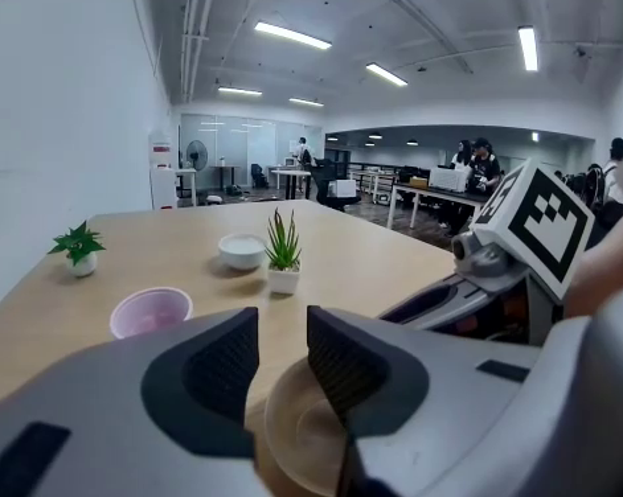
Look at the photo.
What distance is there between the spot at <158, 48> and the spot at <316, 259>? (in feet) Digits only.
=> 10.9
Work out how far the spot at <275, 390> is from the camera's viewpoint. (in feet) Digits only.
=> 0.6
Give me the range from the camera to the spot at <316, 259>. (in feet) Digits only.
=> 1.5
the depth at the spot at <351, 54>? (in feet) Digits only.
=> 10.6
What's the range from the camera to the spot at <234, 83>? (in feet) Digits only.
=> 13.2
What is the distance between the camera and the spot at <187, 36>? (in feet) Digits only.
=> 4.5
